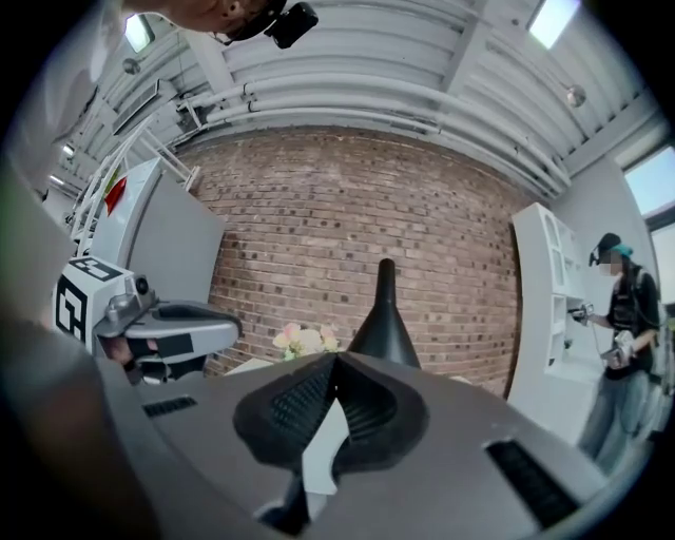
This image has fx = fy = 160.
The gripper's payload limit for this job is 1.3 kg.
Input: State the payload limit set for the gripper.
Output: 1.3 kg
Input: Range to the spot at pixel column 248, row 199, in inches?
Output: About 37.4 inches.
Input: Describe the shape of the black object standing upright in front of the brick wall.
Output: It is a cone that flares out toward the bottom, with a narrow, tube-like top.
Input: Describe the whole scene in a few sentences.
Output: A fisheye view shows a room with a brick wall, a white ceiling with exposed pipes and bright lights. A gripper fills the foreground, with another gripper-like device bearing a black-and-white marker on the left and pale flowers and a black cone-shaped object ahead. A person in a dark top stands by white shelves on the right, and part of another person's face shows at the top.
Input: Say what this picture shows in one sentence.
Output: It shows a wide fisheye view from a gripper in a brick-walled room, with a black cone-shaped object and flowers ahead and people nearby.
